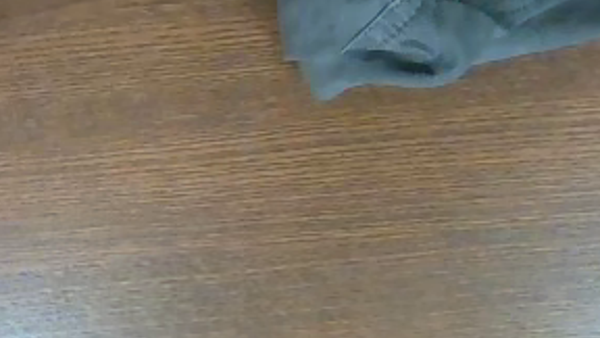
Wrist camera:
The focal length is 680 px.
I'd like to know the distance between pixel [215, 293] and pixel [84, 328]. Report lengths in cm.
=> about 5.9 cm
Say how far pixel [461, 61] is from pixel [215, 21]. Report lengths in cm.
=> about 10.1 cm
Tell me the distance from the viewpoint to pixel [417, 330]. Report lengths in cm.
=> about 27.6 cm
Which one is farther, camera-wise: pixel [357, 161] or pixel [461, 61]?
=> pixel [357, 161]
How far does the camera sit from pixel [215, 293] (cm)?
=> about 28.1 cm
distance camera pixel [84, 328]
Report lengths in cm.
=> about 28.9 cm
